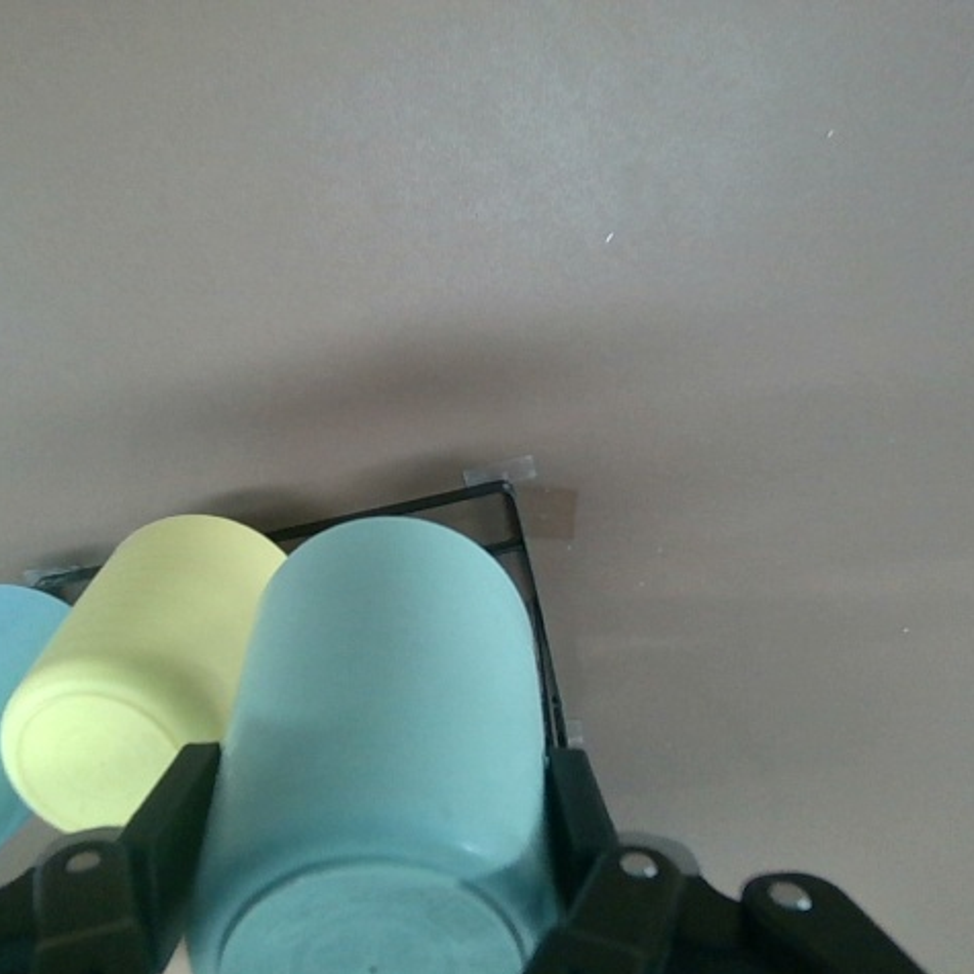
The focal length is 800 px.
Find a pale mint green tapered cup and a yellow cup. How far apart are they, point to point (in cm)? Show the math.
Pale mint green tapered cup: pixel (376, 849), depth ~ 11.8 cm
Yellow cup: pixel (134, 681), depth ~ 19.8 cm
Gap in the image plane ~ 6.8 cm
Depth gap = 19.8 - 11.8 = 8.0 cm
Total distance = sqrt(gap in the image plane**2 + depth gap**2) = sqrt(6.8**2 + 8.0**2) = 10.5 cm
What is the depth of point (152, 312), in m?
0.327
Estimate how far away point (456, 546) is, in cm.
19.0
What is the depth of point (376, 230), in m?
0.314
